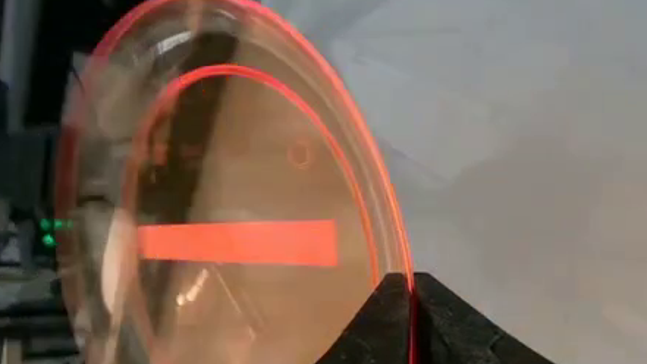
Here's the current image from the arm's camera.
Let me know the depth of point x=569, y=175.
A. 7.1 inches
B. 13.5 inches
A. 7.1 inches
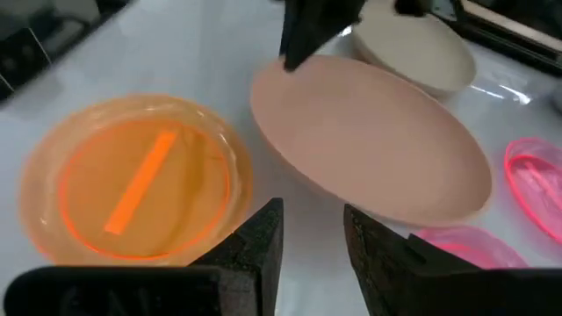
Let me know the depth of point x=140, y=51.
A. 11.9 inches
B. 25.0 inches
A. 11.9 inches
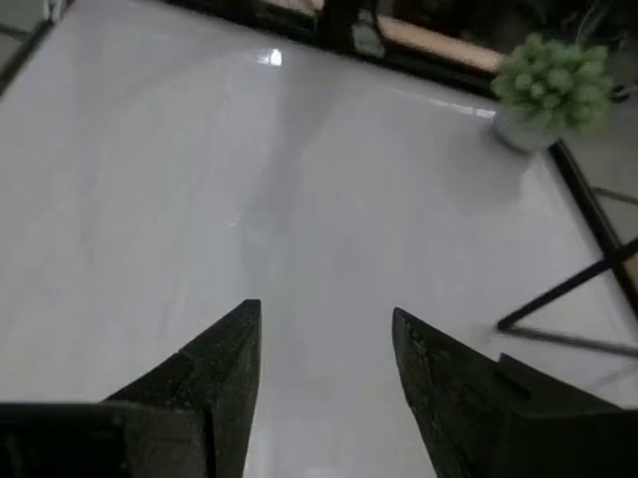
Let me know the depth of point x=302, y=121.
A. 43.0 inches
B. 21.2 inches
B. 21.2 inches
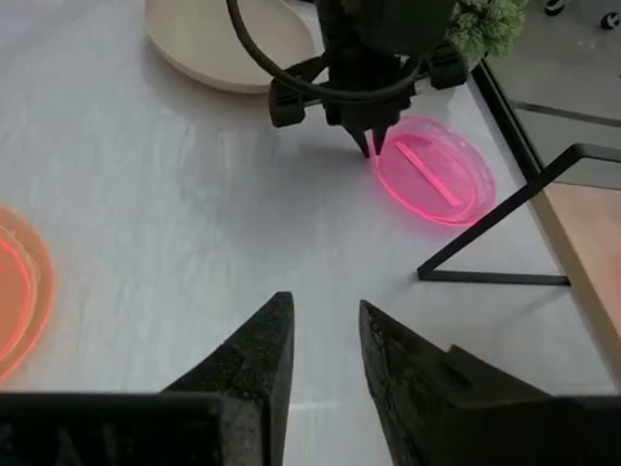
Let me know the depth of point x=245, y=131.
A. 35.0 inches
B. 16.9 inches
B. 16.9 inches
